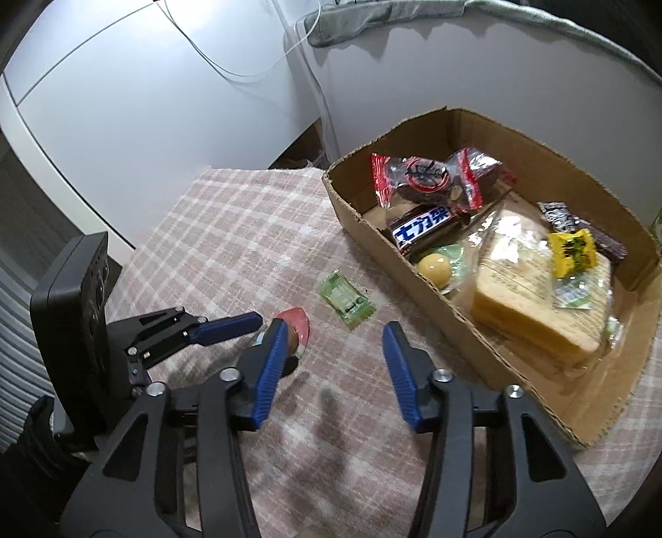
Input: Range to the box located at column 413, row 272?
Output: 0.123 metres
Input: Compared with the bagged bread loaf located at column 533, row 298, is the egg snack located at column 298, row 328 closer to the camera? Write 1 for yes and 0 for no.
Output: 0
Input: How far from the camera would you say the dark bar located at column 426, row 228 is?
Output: 0.177 metres
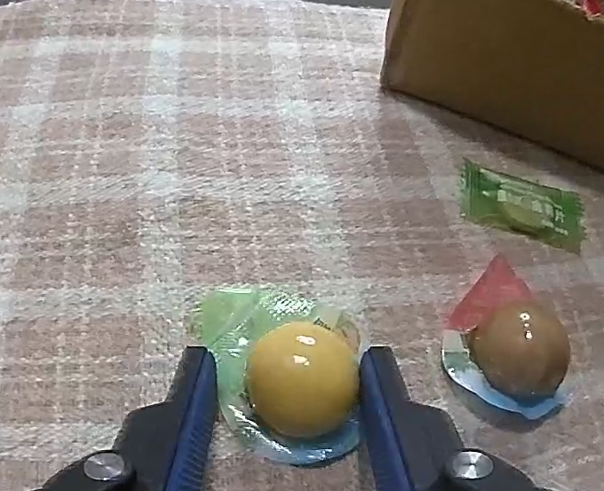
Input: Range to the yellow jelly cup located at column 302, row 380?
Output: 0.117 metres
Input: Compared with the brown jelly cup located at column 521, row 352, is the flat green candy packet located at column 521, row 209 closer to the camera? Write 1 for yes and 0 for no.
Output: 0
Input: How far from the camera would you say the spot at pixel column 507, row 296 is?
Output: 0.149 metres
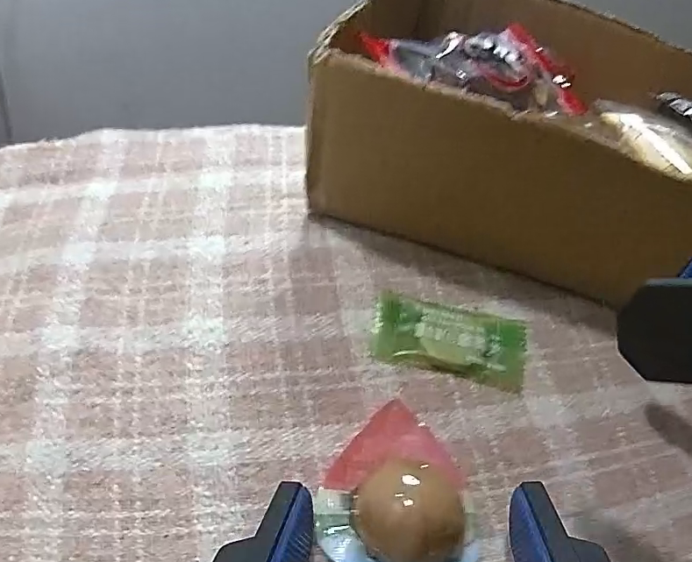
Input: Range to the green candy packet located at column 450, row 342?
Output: 0.158 metres
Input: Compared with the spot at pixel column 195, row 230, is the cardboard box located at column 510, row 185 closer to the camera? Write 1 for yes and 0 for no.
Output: 1
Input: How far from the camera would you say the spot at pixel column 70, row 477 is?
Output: 0.123 metres
